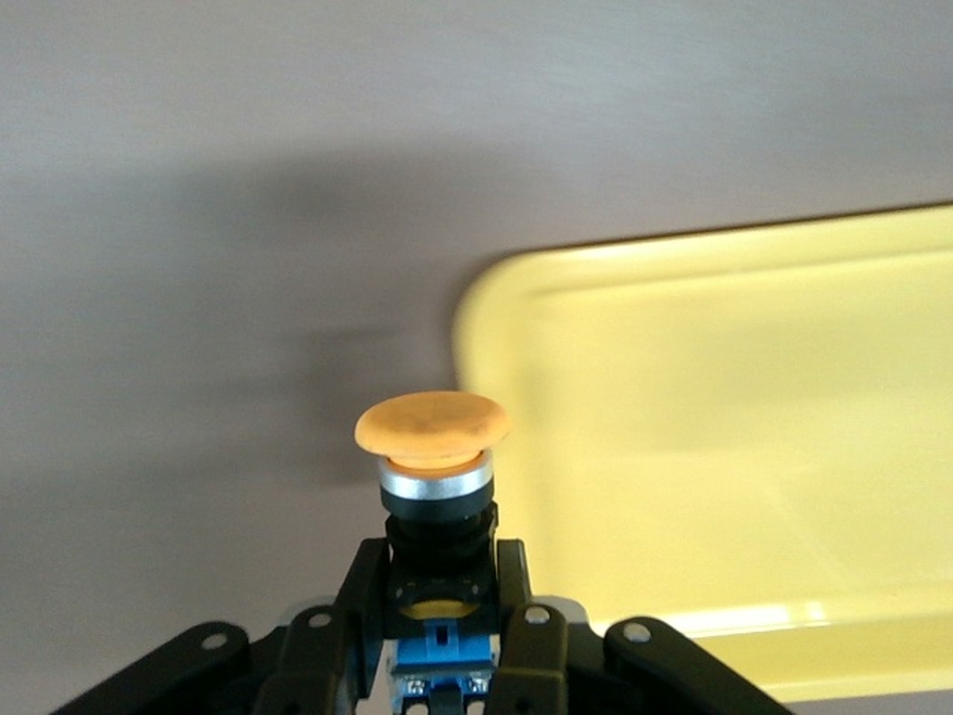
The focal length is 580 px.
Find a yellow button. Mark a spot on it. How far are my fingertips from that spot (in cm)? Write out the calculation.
Where the fingertips would meet: at (441, 569), depth: about 16.4 cm
Yellow button: at (425, 431), depth: about 14.2 cm
Forward = object depth - fingertip depth = 14.2 - 16.4 = -2.2 cm
Right of the fingertips: about -0.3 cm
Down from the fingertips: about -4.2 cm
Total distance = sqrt(forward^2 + right^2 + down^2) = sqrt((-2.2)^2 + (-0.3)^2 + (-4.2)^2) = 4.8 cm
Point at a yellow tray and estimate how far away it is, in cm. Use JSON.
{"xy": [725, 458], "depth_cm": 29.4}
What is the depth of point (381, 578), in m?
0.146
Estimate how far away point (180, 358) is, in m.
0.274
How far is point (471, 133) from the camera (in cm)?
23.9
